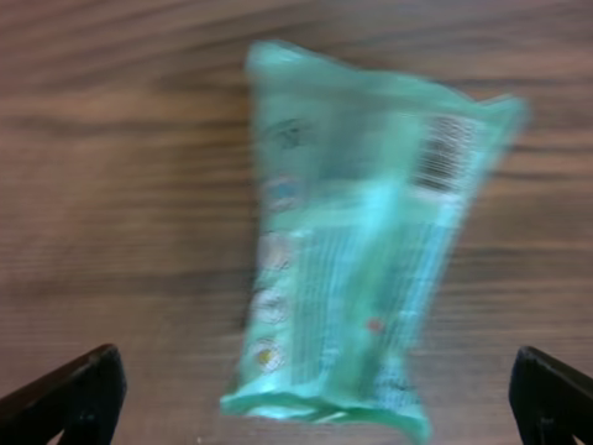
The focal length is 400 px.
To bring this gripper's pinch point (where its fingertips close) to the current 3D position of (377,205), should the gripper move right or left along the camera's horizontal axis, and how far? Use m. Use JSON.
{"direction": "right", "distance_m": 0.021}

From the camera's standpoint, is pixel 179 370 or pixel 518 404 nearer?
pixel 518 404

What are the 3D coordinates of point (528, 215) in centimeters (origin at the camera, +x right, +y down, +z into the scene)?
(8.6, -0.3, 14.4)

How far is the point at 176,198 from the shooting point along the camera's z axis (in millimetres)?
156

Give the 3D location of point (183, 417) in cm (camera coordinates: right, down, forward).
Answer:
(-5.3, 9.1, 19.0)

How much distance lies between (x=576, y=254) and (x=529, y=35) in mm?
82

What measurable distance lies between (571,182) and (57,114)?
0.19 metres

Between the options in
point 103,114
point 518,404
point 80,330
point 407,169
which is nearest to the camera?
point 518,404

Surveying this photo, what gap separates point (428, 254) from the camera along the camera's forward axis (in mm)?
122

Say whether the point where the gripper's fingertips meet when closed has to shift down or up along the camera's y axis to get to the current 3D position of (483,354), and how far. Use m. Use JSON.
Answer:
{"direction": "down", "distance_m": 0.021}

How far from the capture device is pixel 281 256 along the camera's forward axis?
0.13 meters

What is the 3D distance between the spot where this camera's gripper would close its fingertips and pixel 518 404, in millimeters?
48

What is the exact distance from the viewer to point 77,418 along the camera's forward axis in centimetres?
8.1

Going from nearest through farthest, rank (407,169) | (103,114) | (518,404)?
(518,404) < (407,169) < (103,114)

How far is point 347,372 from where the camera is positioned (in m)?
0.14

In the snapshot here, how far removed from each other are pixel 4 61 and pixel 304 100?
10.9 cm

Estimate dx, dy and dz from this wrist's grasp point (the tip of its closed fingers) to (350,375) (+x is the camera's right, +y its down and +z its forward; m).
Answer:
(0.014, 0.017, 0.040)

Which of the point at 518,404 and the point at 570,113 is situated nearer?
the point at 518,404

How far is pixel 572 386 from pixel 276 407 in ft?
0.32

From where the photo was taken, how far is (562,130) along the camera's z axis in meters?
0.13

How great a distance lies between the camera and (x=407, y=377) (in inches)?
6.74

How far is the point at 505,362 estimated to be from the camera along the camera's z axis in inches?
6.47

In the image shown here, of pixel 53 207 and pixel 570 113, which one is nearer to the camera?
pixel 570 113

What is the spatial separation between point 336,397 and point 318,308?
34mm

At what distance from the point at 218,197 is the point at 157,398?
10.3 centimetres

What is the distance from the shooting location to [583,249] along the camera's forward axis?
0.15 meters

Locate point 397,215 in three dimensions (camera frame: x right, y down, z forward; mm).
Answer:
(31, -2, 123)
